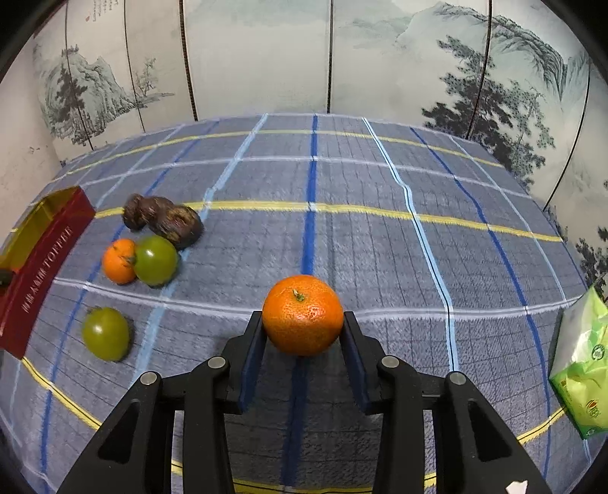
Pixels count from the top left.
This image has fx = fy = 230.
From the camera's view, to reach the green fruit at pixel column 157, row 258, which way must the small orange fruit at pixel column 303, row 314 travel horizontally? left
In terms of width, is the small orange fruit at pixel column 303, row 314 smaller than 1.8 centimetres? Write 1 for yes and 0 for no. 0
